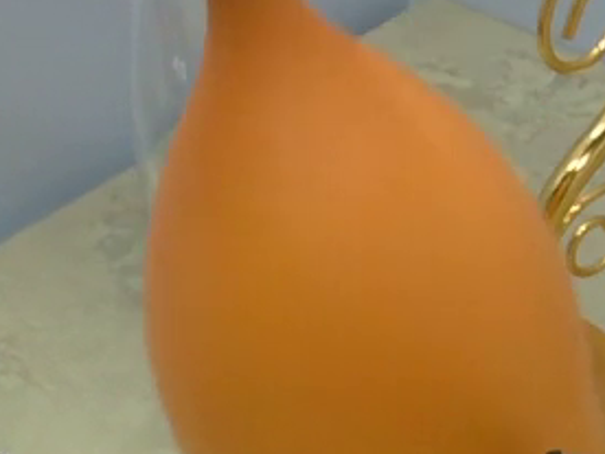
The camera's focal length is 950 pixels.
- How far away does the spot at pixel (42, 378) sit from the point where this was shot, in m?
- Close to 0.497 m.
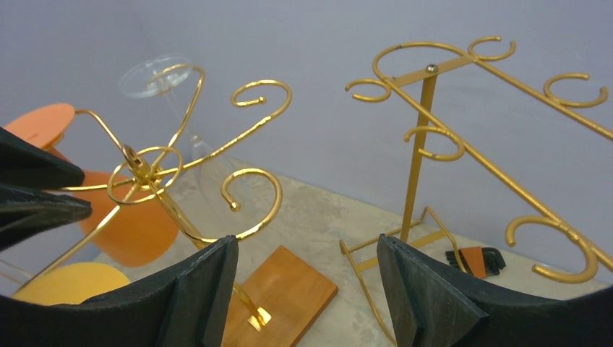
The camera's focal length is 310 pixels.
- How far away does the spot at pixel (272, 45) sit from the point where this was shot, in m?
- Close to 0.460 m.
